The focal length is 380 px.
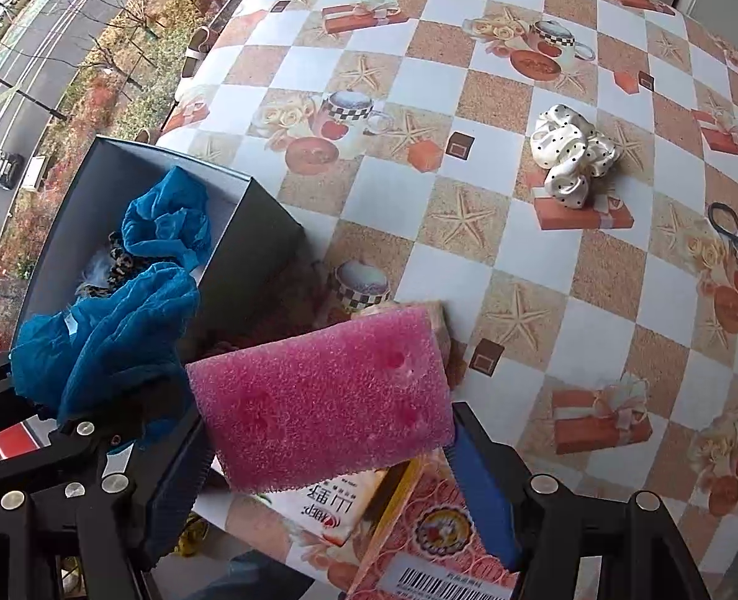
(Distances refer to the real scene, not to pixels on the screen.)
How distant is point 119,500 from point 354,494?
182 mm

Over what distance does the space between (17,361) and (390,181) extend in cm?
29.0

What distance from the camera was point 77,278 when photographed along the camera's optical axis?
313mm

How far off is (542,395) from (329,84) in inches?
13.47

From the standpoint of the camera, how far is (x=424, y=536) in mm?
127

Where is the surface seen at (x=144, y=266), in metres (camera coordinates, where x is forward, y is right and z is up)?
(0.311, -0.207, 0.032)

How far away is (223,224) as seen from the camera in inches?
13.16

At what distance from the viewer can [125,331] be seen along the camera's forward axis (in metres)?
0.12

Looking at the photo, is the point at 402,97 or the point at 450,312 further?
the point at 402,97

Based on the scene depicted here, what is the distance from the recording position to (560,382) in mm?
263

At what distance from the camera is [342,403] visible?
100 mm

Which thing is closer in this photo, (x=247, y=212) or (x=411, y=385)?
(x=411, y=385)

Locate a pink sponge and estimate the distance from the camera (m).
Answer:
[326,391], 0.100 m

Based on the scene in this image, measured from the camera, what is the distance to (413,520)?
12.9 cm

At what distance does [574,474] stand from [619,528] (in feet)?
0.77

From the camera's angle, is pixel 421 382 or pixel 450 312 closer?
pixel 421 382

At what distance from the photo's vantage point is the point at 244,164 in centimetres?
34.4

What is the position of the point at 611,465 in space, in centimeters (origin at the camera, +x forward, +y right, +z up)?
(24.3, 19.9, -13.0)
